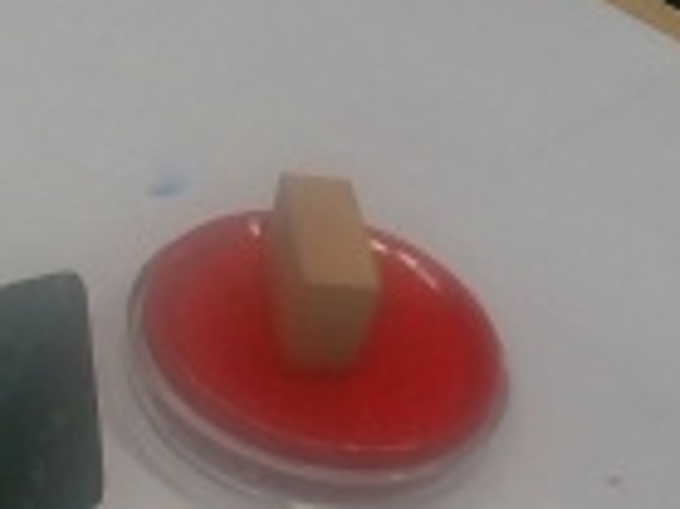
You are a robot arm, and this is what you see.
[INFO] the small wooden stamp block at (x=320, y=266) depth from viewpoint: 19.9 cm
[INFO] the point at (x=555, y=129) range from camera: 35.7 cm
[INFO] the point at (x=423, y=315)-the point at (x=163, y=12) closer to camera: the point at (x=423, y=315)
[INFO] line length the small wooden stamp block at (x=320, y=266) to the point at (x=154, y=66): 14.4 cm
